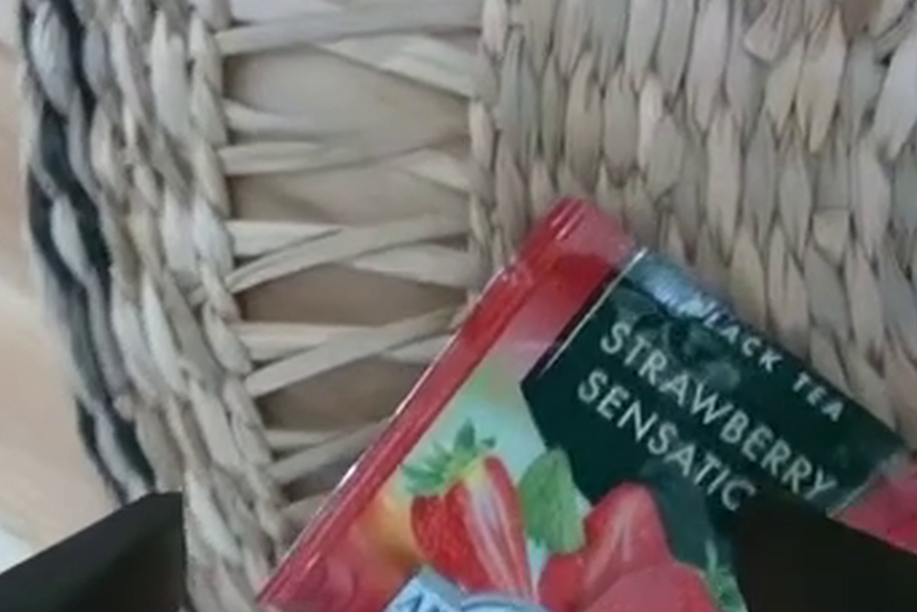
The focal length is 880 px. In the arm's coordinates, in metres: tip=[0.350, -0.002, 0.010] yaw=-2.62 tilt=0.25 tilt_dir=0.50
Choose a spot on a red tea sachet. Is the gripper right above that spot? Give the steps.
Red tea sachet: pixel (623, 508)
Where the gripper would land: (463, 520)
Offset right in the picture ~ 0.019 m
Offset up in the picture ~ 0.003 m
Picture right, in the arm's axes = (cos(yaw), sin(yaw)) = (cos(-2.62), sin(-2.62)) = (-0.867, -0.498)
Picture up, in the arm's axes = (-sin(yaw), cos(yaw)) = (0.498, -0.867)
Move = offset right * picture right + offset up * picture up = 0.019 * (-0.867, -0.498) + 0.003 * (0.498, -0.867) = (-0.015, -0.012) m
Goal = tip + move = (0.350, -0.002) + (-0.015, -0.012) = (0.335, -0.014) m
Distance to move = sqrt((-0.015)**2 + (-0.012)**2) = 0.019 m
Lined up (within 0.02 m)? 0.019 < 0.02, so yes
